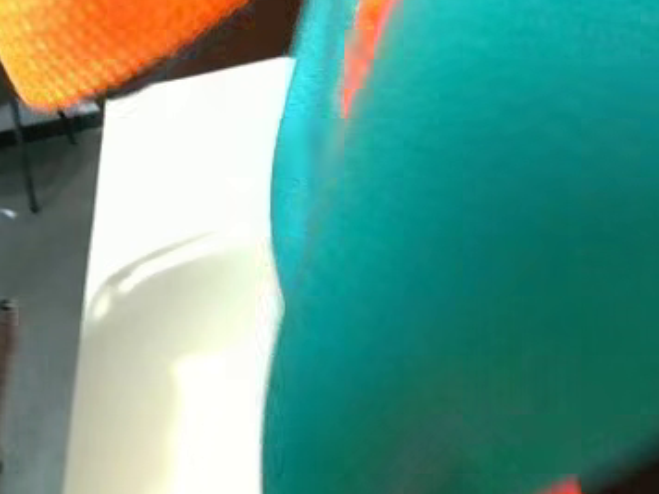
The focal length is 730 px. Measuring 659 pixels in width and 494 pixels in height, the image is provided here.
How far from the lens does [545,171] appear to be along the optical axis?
0.054 m

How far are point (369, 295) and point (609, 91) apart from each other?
0.86 inches

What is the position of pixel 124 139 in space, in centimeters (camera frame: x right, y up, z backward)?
(-15.5, 8.2, -54.2)

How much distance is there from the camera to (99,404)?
32.8 cm

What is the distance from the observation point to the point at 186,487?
0.284 m

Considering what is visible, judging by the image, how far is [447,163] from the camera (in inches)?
2.16

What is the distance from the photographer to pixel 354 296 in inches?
2.29

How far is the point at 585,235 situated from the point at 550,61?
0.042ft

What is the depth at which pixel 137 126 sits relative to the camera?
55.4cm

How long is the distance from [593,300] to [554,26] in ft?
0.067

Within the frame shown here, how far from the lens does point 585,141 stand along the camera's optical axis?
0.176 ft

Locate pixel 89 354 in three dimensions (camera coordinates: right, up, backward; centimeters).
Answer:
(-12.1, -5.5, -35.7)

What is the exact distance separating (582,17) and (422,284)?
0.021 meters

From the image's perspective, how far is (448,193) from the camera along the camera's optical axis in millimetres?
55

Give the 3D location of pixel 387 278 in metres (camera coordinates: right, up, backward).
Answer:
(0.004, -0.002, -0.058)

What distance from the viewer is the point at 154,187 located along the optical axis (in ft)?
1.586

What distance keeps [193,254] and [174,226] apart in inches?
1.39
